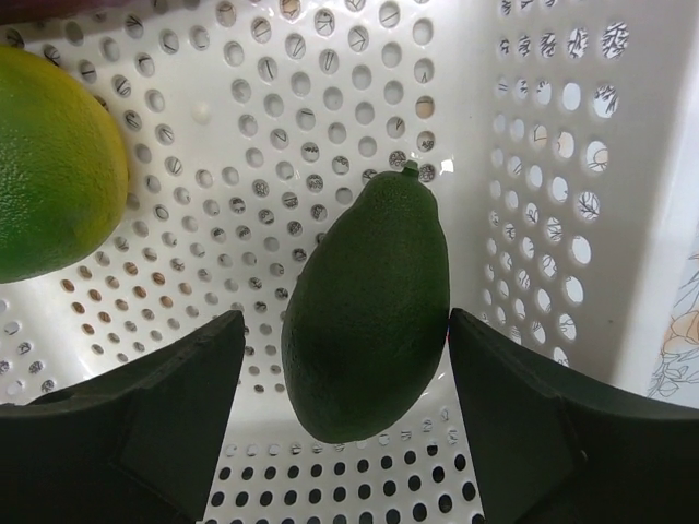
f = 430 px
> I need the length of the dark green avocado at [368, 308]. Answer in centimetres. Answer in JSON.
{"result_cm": 8.5}
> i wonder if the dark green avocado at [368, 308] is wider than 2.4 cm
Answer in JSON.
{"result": true}
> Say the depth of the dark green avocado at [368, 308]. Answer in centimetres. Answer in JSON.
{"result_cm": 12.7}
